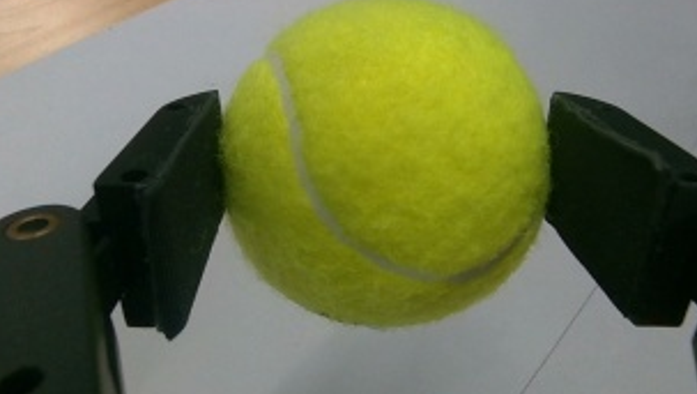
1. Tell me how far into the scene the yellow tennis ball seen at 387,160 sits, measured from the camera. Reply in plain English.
Roughly 0.088 meters.
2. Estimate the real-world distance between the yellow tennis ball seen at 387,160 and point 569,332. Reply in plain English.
About 0.173 meters apart.
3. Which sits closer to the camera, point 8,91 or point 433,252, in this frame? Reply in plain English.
Going with point 433,252.
